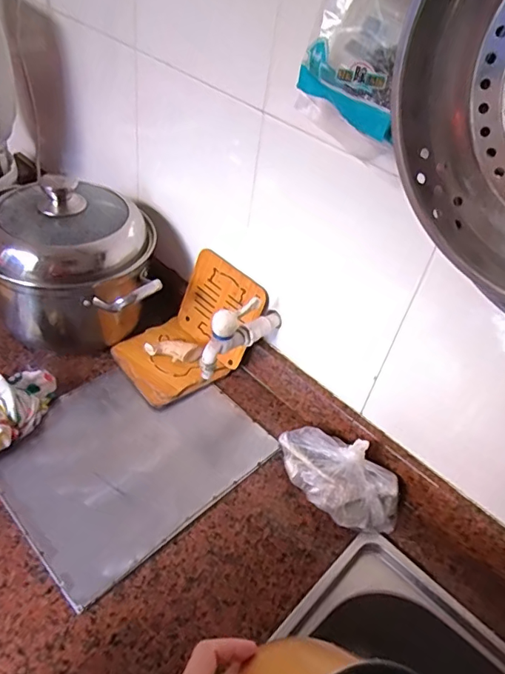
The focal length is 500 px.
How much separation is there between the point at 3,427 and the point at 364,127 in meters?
0.516

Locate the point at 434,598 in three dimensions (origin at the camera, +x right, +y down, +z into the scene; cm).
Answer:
(20.6, 29.6, 56.3)

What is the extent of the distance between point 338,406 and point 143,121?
1.655 feet

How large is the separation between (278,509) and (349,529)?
8.9 cm

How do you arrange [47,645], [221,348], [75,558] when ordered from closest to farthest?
[47,645], [75,558], [221,348]

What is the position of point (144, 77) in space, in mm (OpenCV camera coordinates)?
(-152, -367, 703)

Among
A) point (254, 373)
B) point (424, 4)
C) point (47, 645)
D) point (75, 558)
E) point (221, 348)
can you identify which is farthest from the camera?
point (254, 373)

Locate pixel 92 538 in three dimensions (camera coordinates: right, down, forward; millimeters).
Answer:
(-180, 228, 561)

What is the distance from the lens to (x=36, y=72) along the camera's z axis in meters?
0.838

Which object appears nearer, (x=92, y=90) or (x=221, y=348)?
(x=221, y=348)

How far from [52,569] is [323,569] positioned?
299 millimetres

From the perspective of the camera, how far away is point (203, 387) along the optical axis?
737 millimetres

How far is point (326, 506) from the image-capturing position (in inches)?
23.30

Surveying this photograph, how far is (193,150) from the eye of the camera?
2.701 feet

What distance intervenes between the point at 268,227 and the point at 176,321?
0.772 feet

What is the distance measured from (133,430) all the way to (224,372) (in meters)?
0.164

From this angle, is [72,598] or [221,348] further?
[221,348]

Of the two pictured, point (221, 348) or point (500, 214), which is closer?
point (500, 214)

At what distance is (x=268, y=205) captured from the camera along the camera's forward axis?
0.639 metres

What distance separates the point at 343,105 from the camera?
1.387 ft

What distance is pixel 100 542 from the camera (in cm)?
55.9

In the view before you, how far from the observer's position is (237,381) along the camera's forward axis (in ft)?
2.472

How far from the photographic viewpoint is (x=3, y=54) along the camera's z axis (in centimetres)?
73.7
